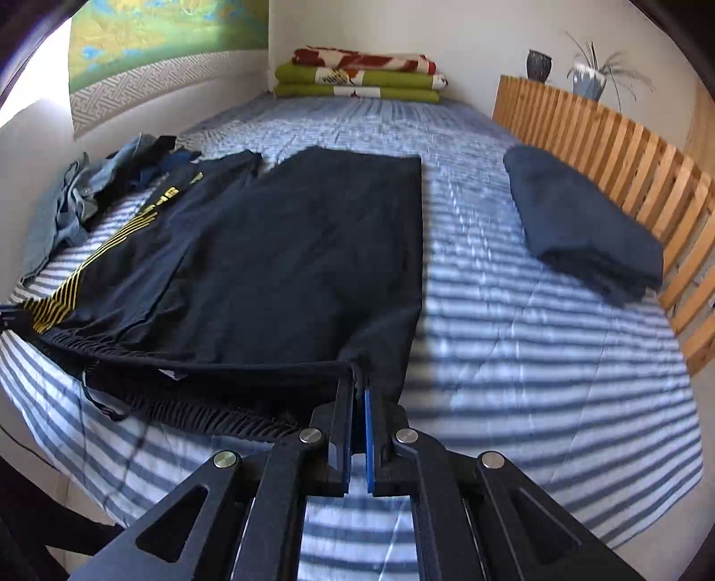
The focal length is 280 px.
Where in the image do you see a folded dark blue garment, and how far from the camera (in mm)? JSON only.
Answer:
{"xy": [577, 224], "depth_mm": 228}

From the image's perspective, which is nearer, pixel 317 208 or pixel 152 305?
pixel 152 305

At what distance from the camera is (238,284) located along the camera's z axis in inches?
9.11

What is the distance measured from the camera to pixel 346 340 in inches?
8.03

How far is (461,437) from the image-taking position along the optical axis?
0.523 feet

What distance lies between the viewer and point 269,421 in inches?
5.90

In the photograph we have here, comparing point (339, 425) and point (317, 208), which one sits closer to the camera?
point (339, 425)

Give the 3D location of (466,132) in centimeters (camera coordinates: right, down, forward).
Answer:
(32.1, -52.7, 65.4)

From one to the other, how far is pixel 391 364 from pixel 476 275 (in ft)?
0.442

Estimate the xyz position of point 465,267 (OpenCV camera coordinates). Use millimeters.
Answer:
(108, -43, 262)

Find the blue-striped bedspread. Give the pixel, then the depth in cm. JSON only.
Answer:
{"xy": [536, 358], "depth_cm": 19.6}

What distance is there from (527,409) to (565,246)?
168mm

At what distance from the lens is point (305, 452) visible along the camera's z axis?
70mm

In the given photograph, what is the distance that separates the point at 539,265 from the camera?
27.2cm

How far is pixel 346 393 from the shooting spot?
0.107 metres

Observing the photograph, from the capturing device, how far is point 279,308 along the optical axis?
21.5 centimetres

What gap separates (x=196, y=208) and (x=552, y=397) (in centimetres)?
45.7

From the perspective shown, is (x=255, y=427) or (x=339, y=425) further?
(x=255, y=427)

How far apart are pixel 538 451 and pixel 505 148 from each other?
2.459 feet

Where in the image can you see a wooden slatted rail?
(635,157)
